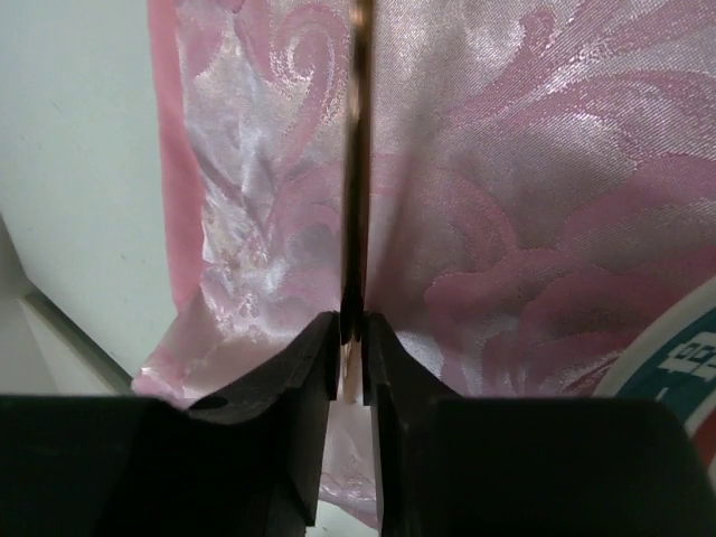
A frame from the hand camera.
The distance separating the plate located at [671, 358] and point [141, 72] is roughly eight inches.
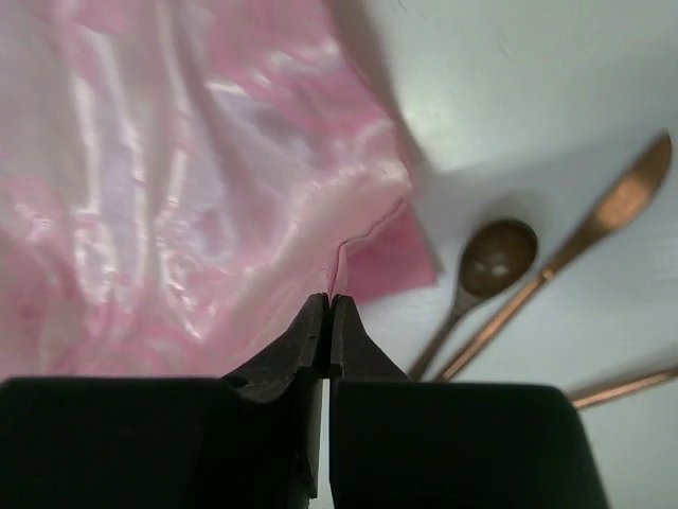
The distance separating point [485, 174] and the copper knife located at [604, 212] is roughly two inches.
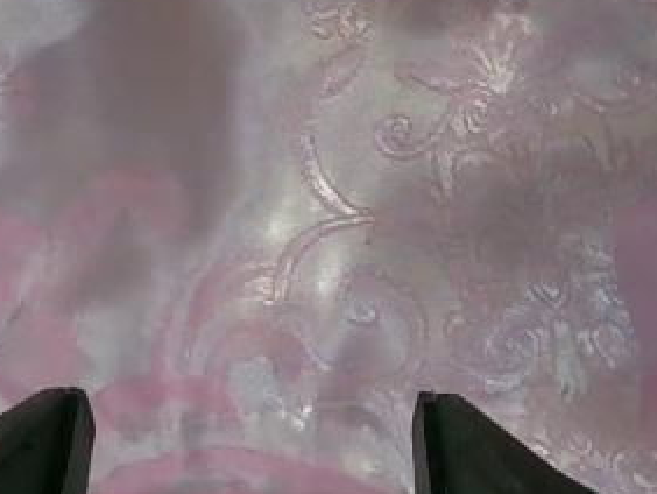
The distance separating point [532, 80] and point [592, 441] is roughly three inches.
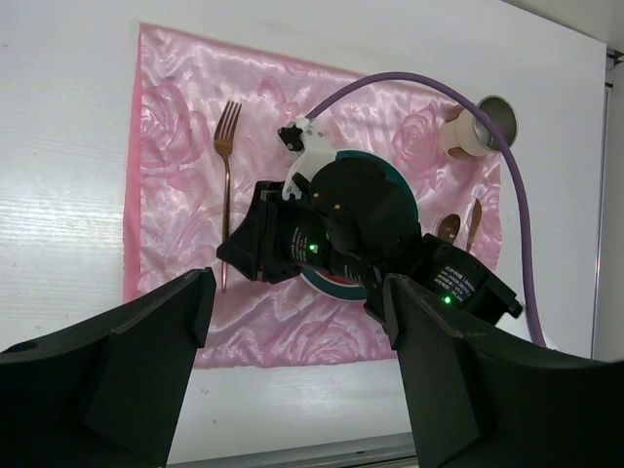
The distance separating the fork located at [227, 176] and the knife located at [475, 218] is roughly fifteen inches.
